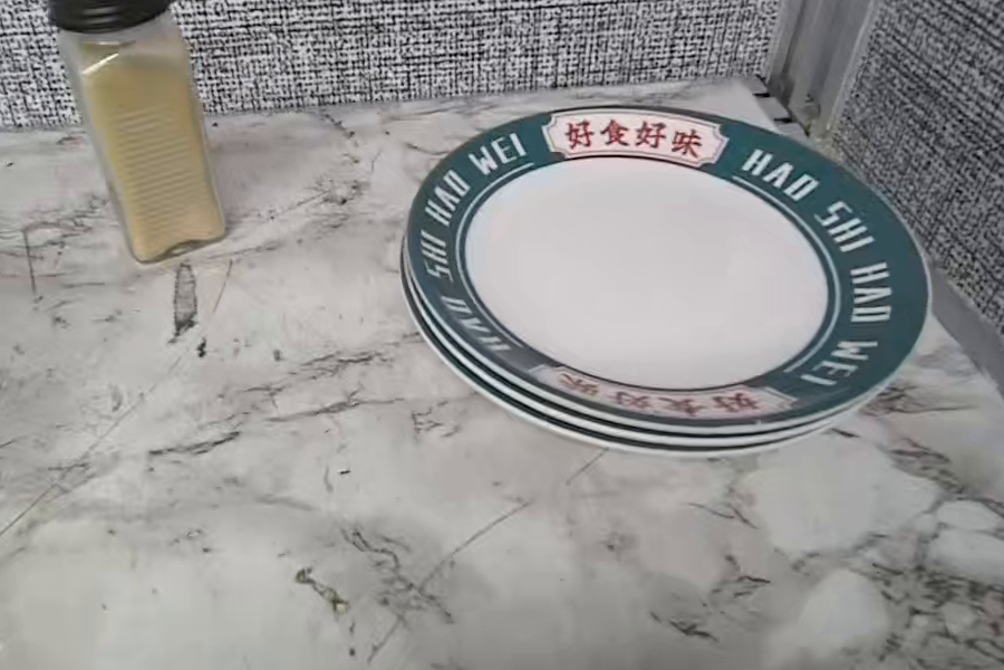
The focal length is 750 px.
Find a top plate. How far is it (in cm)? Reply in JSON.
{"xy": [652, 256], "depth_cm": 30.8}
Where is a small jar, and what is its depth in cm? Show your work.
Pixel: (108, 5)
Endpoints: (81, 118), (193, 81)
Span in pixels = √((193 − 81)² + (118 − 81)²) = 118 px
Physical span ≈ 4.3 cm
Depth = focal length × physical span / span in pixels = 750 × 4.3 / 118 = 27.3 cm
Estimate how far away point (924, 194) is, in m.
0.39
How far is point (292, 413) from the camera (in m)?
0.27
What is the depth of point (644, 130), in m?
0.34
